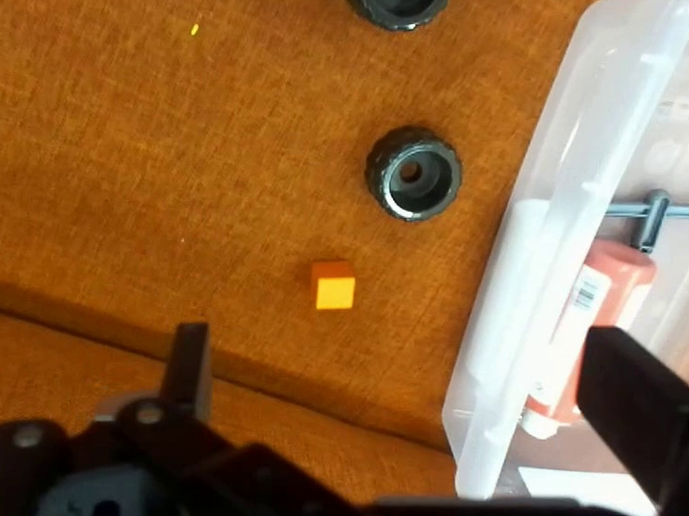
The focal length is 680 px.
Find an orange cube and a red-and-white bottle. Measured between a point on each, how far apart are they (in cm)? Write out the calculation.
Orange cube: at (334, 291), depth ≈ 48.0 cm
Red-and-white bottle: at (616, 273), depth ≈ 47.0 cm
Difference in the image plane ≈ 19.3 cm
Depth difference = 48.0 − 47.0 = 1.0 cm
Distance = √(difference in the image plane² + depth difference²) = √(19.3² + 1.0²) = 19.3 cm
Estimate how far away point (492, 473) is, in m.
0.429
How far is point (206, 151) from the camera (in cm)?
45.0
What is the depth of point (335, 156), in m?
0.462
